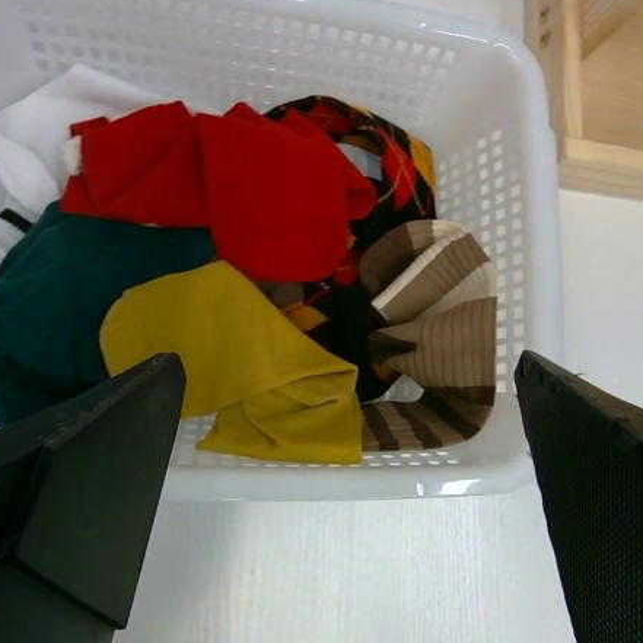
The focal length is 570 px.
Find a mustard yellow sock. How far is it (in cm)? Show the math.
Position in the image: (282, 395)
Opposite edges: (132, 288), (345, 463)
Size in the image = √((345 - 132)² + (463 - 288)²) = 276 px
Actual size ≈ 14.4 cm
Depth = focal length · actual size / size in the image = 570 · 14.4 / 276 = 29.7 cm
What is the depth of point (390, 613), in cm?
35.9
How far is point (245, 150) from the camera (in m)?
0.311
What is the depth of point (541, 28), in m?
0.442
